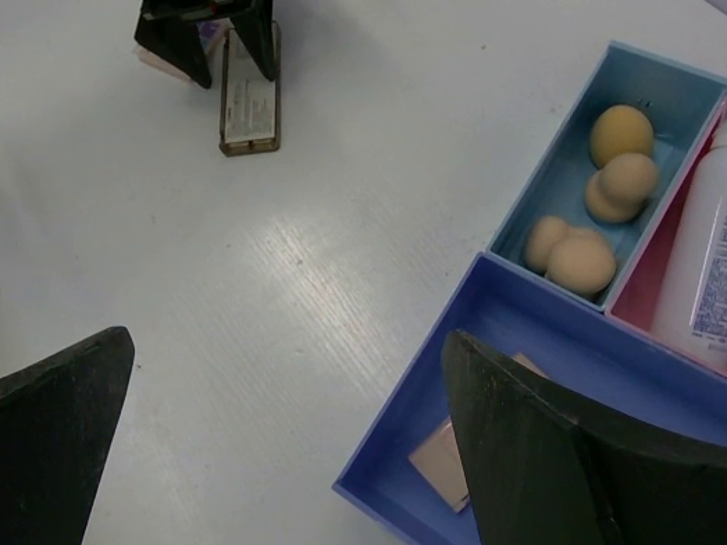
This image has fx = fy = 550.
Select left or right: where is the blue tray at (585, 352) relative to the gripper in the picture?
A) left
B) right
B) right
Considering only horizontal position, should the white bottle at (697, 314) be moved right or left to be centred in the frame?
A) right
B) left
B) left
